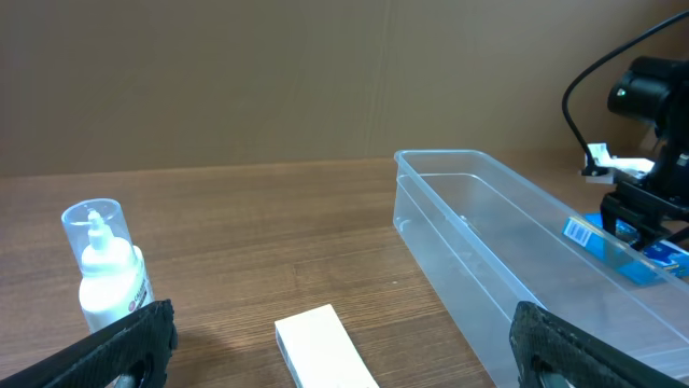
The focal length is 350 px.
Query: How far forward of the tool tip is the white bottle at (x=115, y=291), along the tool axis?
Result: 9.0 cm.
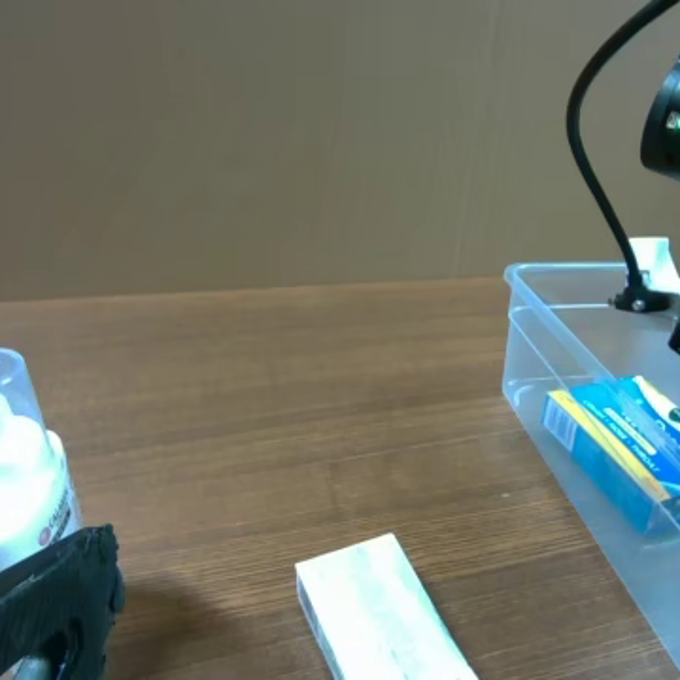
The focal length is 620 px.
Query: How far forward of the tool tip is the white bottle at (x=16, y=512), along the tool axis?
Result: 9.0 cm.
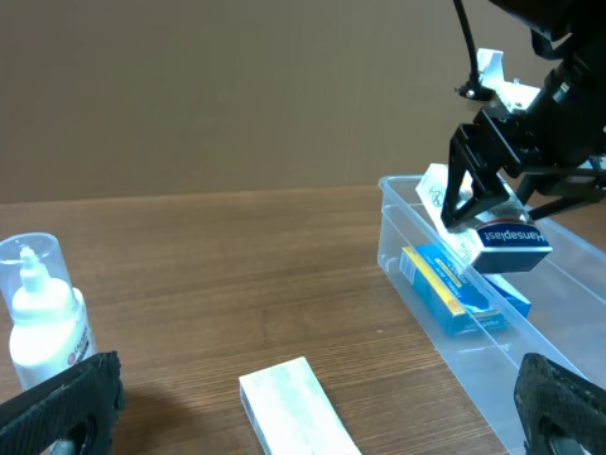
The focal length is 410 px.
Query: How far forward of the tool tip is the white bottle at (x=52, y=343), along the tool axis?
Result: 9.0 cm.
